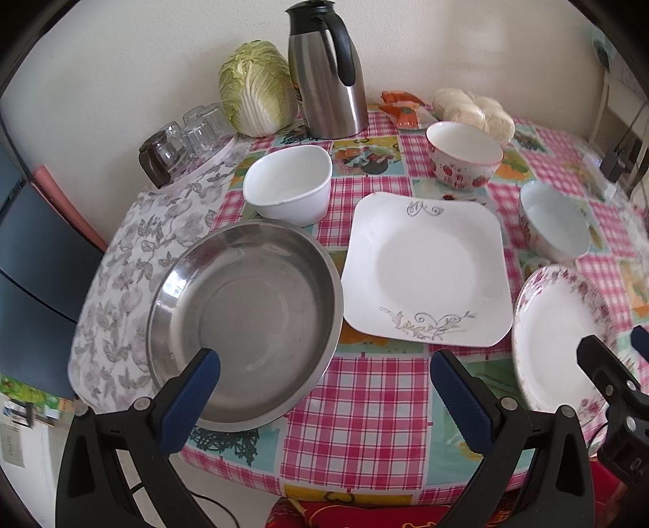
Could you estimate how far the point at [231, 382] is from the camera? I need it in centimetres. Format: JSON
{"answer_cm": 22.7}

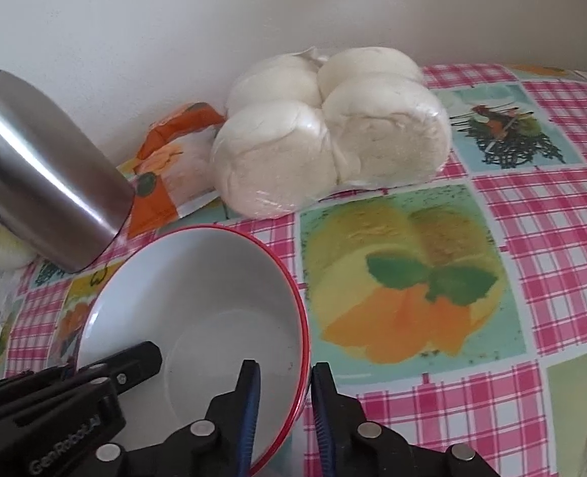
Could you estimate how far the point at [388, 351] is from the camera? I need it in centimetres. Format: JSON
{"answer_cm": 13.8}

